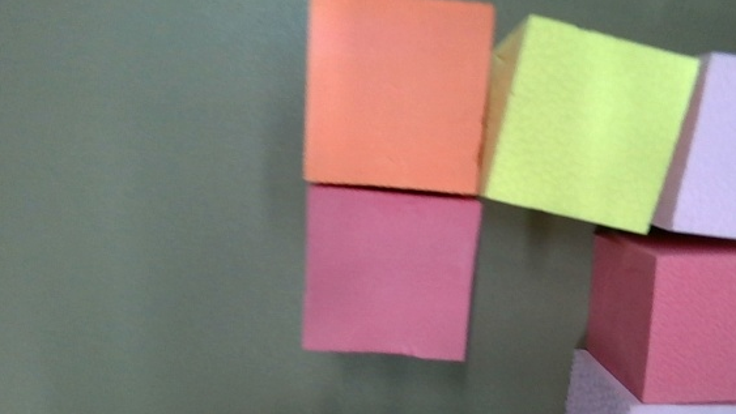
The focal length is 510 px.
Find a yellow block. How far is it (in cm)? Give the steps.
Pixel: (587, 112)
Opposite edges: (490, 101), (672, 149)
Apparent size = √((672 − 490)² + (149 − 101)²) = 188 px
Physical size ≈ 6.2 cm
Depth = focal length × physical size / apparent size = 510 × 6.2 / 188 = 16.8 cm
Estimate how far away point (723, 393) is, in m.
0.192
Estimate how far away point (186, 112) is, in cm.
21.9
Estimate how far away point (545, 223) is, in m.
0.239
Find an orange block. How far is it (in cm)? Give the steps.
Pixel: (398, 63)
Opposite edges: (308, 82), (485, 97)
Apparent size = √((485 − 308)² + (97 − 82)²) = 178 px
Physical size ≈ 5.7 cm
Depth = focal length × physical size / apparent size = 510 × 5.7 / 178 = 16.3 cm
